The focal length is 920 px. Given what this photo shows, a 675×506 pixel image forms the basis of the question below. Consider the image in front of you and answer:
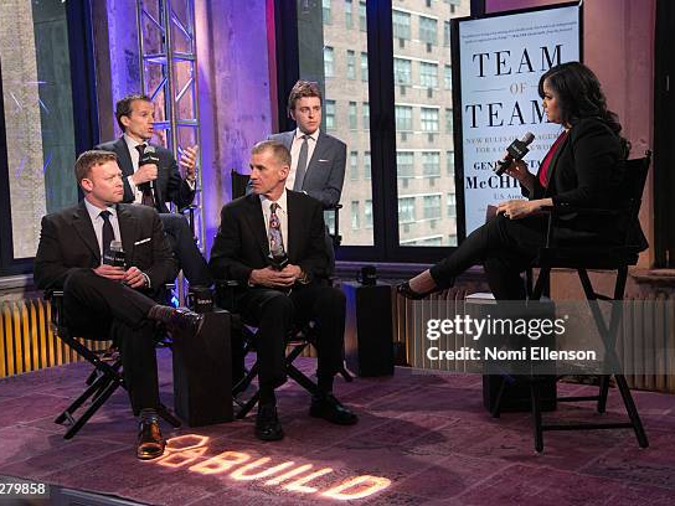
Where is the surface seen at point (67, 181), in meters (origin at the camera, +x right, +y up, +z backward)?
(-1.93, 0.51, -6.54)

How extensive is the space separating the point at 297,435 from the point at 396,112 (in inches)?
106

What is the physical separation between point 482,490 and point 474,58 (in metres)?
2.85

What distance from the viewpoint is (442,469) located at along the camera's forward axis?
341 centimetres

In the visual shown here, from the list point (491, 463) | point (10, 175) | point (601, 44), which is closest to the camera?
point (491, 463)

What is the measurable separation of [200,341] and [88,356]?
1.61 ft

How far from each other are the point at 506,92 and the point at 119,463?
2.93m

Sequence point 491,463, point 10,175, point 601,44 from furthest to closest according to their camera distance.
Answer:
point 10,175 > point 601,44 > point 491,463

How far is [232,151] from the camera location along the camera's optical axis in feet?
21.6

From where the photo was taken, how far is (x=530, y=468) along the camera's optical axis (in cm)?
336

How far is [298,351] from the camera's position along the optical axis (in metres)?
4.18

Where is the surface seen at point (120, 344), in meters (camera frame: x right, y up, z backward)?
(-0.91, -0.38, -3.85)

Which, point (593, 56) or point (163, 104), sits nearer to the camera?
point (593, 56)

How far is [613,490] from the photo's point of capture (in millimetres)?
3103

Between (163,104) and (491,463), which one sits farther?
(163,104)

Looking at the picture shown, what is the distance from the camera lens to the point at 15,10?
6.15 metres

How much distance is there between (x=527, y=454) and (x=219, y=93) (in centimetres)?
395

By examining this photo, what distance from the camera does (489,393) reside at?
418cm

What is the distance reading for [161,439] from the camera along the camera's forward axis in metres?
3.75

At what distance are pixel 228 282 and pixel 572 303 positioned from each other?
6.67 feet

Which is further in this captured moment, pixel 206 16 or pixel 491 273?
pixel 206 16

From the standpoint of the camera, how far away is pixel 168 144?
6.18 metres

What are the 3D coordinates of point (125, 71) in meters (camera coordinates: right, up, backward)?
(-1.51, 1.30, -6.55)
